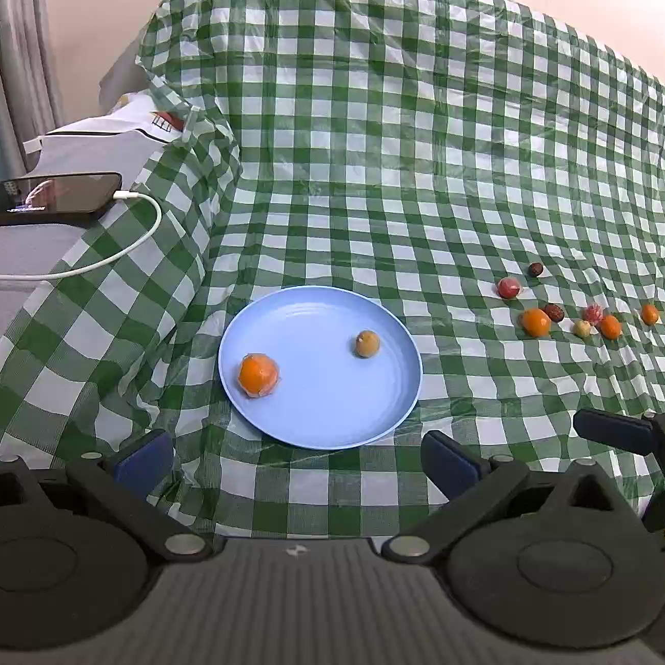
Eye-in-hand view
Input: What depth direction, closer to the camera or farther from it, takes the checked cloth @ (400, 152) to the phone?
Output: closer
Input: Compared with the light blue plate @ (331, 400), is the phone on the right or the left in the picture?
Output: left
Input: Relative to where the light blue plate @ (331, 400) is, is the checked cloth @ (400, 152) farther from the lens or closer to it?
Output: farther
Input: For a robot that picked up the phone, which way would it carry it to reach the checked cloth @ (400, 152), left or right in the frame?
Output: right
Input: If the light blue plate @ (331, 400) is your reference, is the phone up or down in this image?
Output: up
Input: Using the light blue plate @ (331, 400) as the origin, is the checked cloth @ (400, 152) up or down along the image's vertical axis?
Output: up
